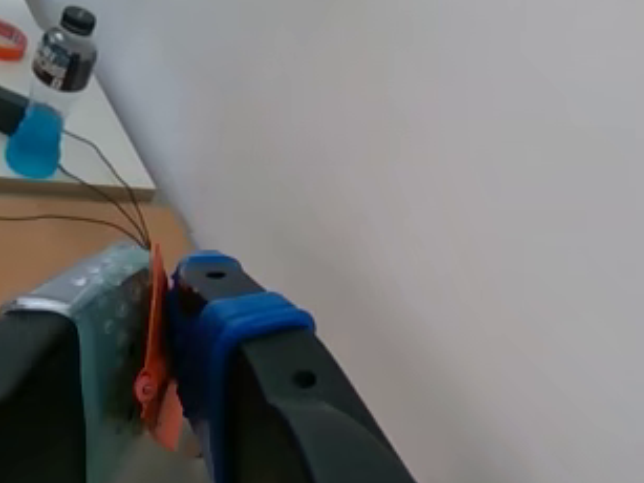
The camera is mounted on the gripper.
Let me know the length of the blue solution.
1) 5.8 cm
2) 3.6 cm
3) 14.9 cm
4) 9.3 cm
4
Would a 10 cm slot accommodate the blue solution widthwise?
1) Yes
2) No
1
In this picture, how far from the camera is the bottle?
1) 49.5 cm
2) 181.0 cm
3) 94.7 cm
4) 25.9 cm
3
